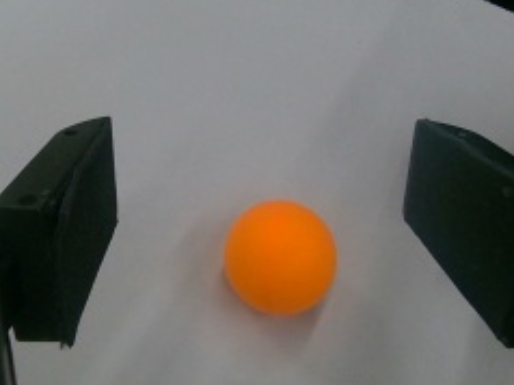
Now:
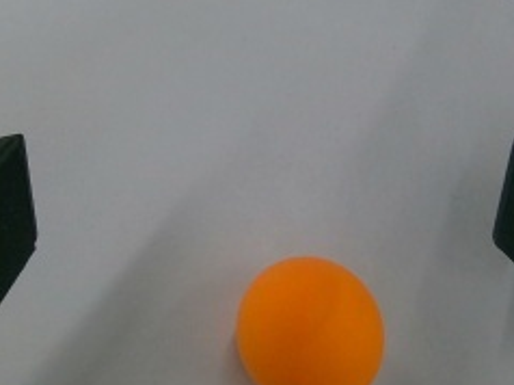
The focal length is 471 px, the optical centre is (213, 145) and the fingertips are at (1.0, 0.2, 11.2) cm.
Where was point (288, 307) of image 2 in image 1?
[263, 237]
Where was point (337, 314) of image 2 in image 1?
[300, 240]
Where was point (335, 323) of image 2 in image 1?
[298, 246]
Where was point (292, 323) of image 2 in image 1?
[266, 248]
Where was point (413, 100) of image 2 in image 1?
[372, 86]
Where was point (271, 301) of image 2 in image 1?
[251, 234]
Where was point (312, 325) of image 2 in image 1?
[282, 251]
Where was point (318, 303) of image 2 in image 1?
[287, 235]
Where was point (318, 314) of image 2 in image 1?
[287, 243]
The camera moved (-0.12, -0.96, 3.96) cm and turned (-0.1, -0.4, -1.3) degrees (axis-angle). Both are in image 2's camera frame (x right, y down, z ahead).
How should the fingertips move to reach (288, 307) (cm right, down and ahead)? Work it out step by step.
Same point in image 1: (263, 237)
Lens distortion: small
Corrected for the turn = (263, 237) rotated by (0.1, 0.4, 1.3) degrees = (264, 237)
Disparity in y = 237 - 307 = -70 px
Pixels from centre = 237 - 145 = 92 px
Depth = (focal length * move down - pixels from centre * move ahead) / disparity = (471 * (-0.96) - 92 * 3.96) / (-70) = (-452.16 - 364.32) / (-70) = -816.48 / (-70) = 11.7 cm
Right of the camera = (x - centre x) * depth / focal length = (288 - 213) * 11.7 / 471 = 1.9 cm
Down from the camera = (y - centre y) * depth / focal length = (307 - 145) * 11.7 / 471 = 4.0 cm
From the fingertips = (right, down, depth) - fingertips = (1.9, 4.0, 11.7) - (1.0, 0.2, 11.2) = (0.9, 3.8, 0.5) cm
Between the fingers? no
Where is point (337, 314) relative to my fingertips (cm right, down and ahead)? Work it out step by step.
Same point in image 1: (300, 240)
Lens distortion: small
Corrected for the turn = (300, 240) rotated by (0.1, 0.4, 1.3) degrees = (301, 241)
Disparity in y = 241 - 314 = -73 px
Pixels from centre = 241 - 145 = 96 px
Depth = (focal length * move down - pixels from centre * move ahead) / disparity = (471 * (-0.96) - 96 * 3.96) / (-73) = (-452.16 - 380.16) / (-73) = -832.32 / (-73) = 11.4 cm
Right of the camera = (x - centre x) * depth / focal length = (337 - 213) * 11.4 / 471 = 3.0 cm
Down from the camera = (y - centre y) * depth / focal length = (314 - 145) * 11.4 / 471 = 4.1 cm
From the fingertips = (right, down, depth) - fingertips = (3.0, 4.1, 11.4) - (1.0, 0.2, 11.2) = (2.0, 3.9, 0.2) cm
Between the fingers? no
